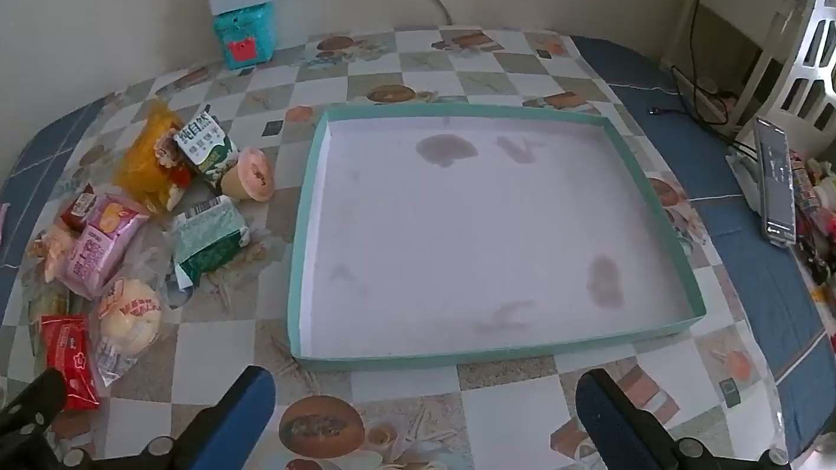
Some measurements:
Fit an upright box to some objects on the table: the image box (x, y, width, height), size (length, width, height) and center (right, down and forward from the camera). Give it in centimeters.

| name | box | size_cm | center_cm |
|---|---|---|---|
| teal box | [287, 103, 420, 268] | [31.6, 23.7, 2.4] | [6.5, -2.2, 27.7] |
| white rectangular tray | [288, 104, 417, 265] | [30.6, 24.0, 1.9] | [6.4, -2.1, 28.0] |

